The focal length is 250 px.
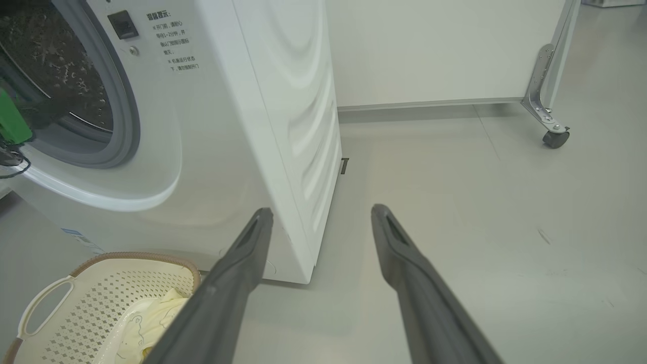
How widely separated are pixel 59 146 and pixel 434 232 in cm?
70.6

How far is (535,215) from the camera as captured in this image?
549 mm

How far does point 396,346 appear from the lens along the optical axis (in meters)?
0.408

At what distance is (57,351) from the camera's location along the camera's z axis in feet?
1.295

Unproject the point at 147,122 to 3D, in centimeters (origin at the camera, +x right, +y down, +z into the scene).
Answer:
(-21.4, -7.2, 29.7)

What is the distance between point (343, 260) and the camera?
0.537 metres

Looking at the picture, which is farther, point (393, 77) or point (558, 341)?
point (393, 77)

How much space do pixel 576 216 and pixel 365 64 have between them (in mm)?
649

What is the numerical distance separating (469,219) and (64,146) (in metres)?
0.778

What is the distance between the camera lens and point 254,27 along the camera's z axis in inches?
9.98

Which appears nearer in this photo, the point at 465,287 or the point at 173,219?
the point at 173,219

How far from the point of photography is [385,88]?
79.5 centimetres

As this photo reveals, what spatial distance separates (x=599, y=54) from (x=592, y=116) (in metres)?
0.607

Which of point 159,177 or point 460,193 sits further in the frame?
point 460,193

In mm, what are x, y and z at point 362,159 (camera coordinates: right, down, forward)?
(117, -69, 771)

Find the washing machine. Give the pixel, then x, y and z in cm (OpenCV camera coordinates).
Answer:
(283, 101), at (-5.5, -10.7, 33.2)

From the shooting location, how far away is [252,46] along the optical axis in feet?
0.831

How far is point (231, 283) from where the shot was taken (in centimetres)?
7.2
